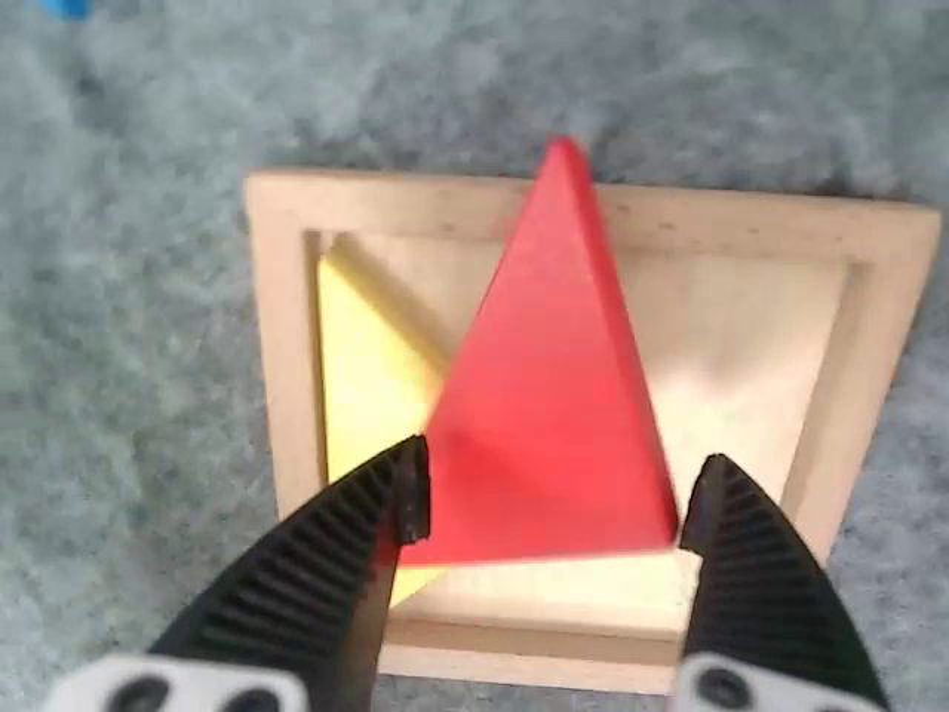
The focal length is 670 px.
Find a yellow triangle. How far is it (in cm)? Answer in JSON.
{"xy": [383, 377], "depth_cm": 12.9}
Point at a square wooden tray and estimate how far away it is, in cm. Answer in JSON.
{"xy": [773, 303], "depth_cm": 13.0}
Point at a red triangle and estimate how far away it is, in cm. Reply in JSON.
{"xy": [544, 448], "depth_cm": 11.5}
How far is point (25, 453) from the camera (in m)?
0.154
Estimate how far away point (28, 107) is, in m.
0.123
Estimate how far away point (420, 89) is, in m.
0.119
